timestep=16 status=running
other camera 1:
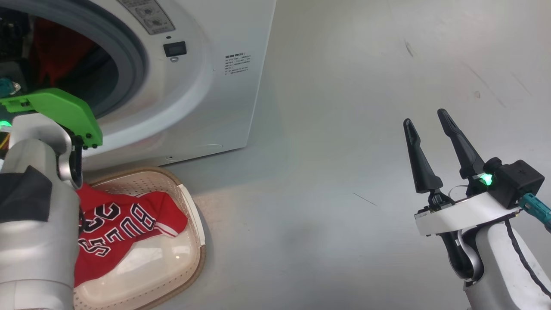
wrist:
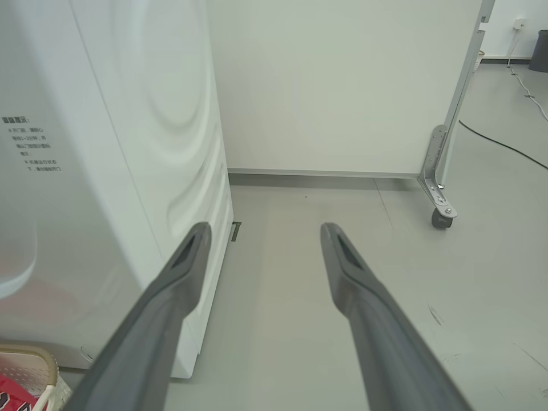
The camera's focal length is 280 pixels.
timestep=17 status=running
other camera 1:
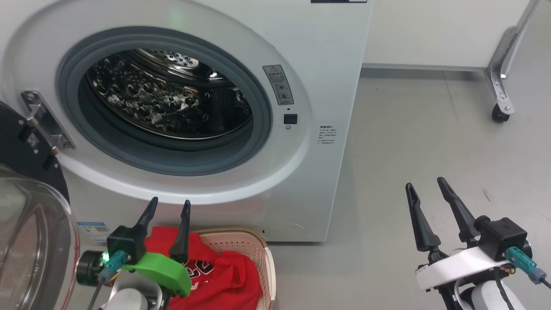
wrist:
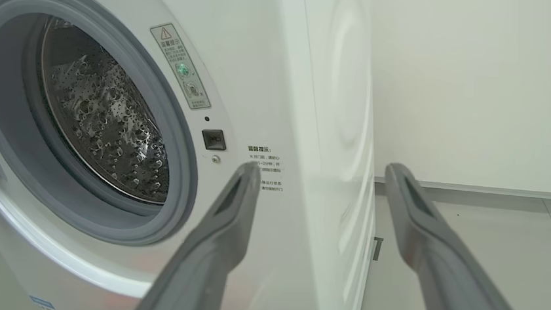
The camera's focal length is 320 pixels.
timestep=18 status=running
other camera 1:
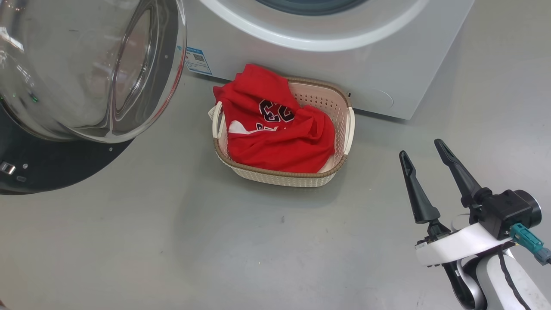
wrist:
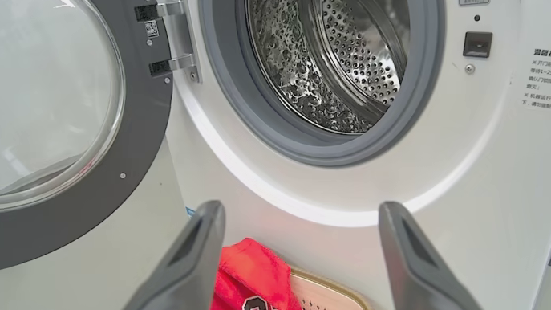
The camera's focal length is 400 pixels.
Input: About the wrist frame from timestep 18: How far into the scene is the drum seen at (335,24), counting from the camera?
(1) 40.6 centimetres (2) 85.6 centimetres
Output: (2)
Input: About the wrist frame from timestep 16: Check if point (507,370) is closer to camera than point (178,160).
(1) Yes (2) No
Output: (2)
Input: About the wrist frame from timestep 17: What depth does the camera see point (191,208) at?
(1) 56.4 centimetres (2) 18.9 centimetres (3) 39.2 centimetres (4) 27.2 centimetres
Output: (3)
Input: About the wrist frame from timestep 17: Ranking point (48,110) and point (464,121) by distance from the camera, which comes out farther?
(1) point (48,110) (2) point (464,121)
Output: (2)
